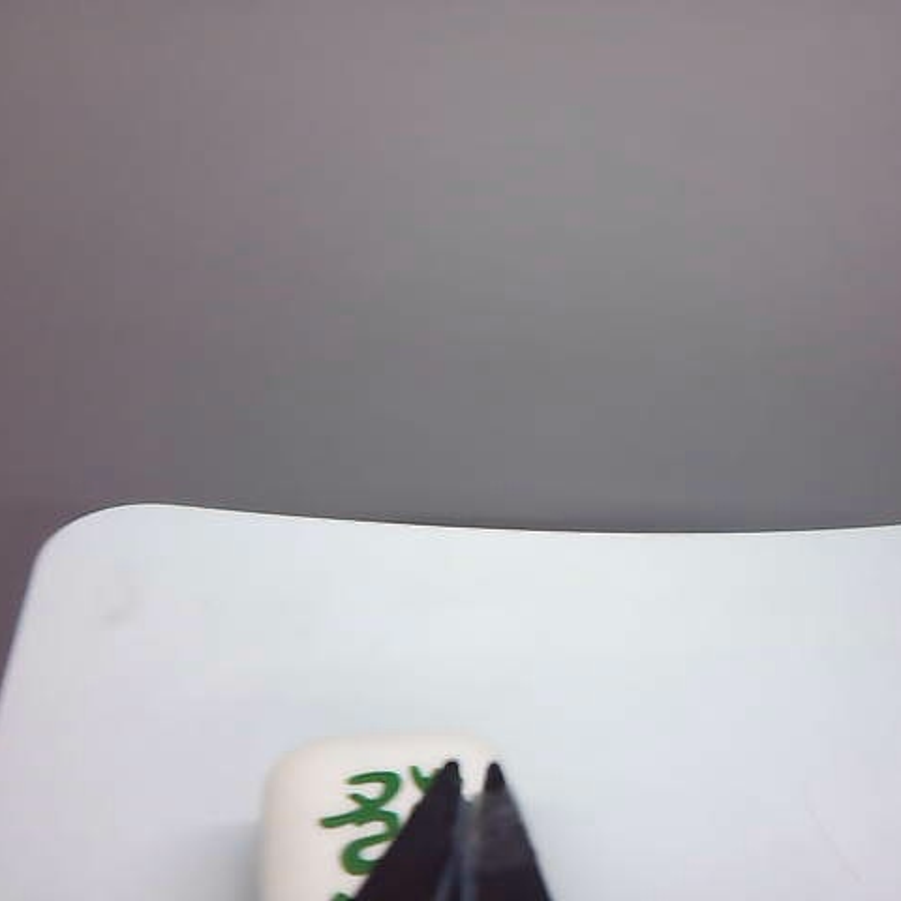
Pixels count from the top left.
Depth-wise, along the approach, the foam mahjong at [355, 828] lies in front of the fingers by 11.2 centimeters.
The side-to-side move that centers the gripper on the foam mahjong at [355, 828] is 5.3 centimeters to the left.
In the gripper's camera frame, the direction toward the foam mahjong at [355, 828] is down.
